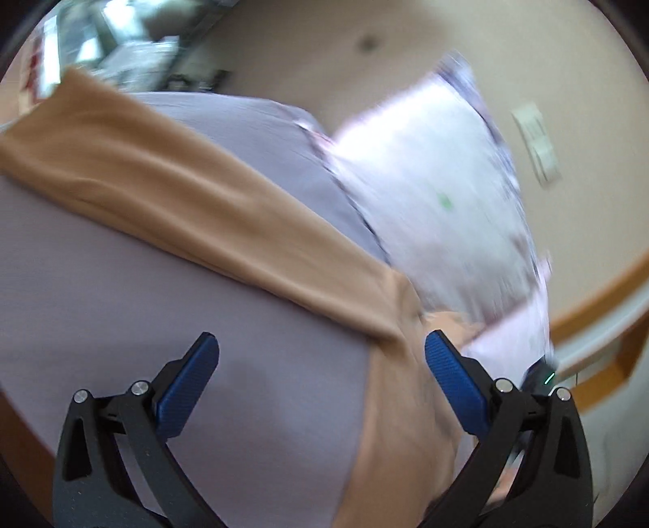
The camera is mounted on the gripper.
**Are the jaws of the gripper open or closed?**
Wide open

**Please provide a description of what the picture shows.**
A gripper with two black jaws and blue pads is positioned above a bed with a greyish-lavender sheet, on which a long piece of tan fabric lies near a pale pillow.

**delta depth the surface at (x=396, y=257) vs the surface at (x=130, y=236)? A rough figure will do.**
Roughly 0.35 m

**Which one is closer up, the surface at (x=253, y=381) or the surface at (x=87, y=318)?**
The surface at (x=87, y=318)

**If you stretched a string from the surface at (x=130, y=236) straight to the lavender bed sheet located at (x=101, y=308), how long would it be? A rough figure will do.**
Roughly 0.05 m

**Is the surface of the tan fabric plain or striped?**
Plain

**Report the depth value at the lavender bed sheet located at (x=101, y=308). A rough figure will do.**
Roughly 0.11 m

